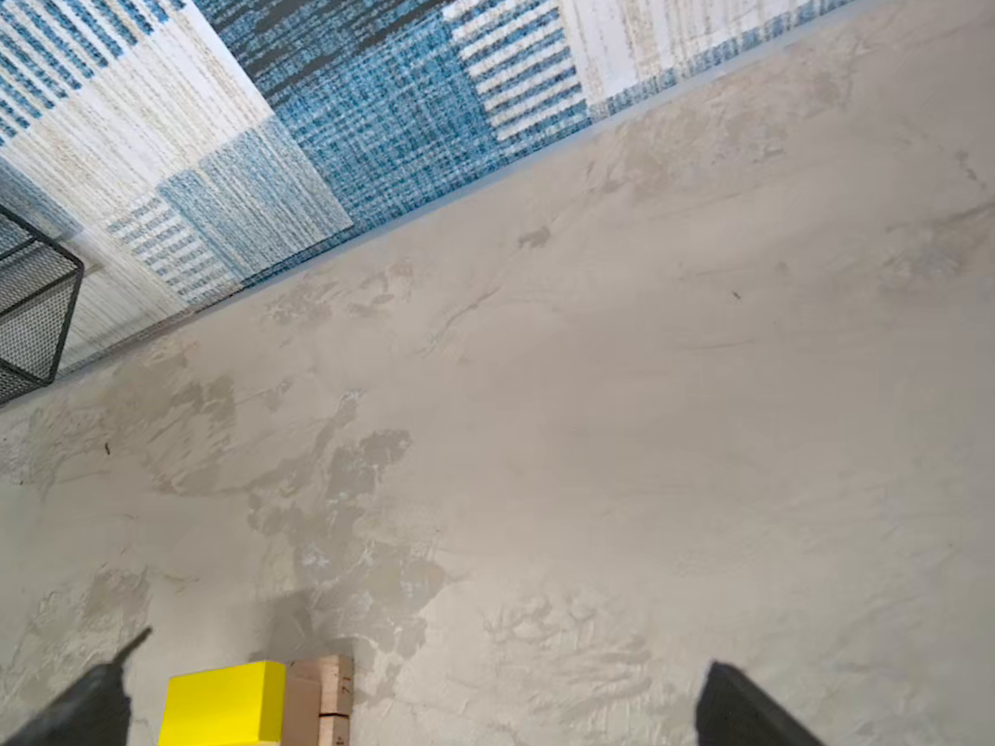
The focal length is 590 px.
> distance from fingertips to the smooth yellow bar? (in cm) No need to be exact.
roughly 21 centimetres
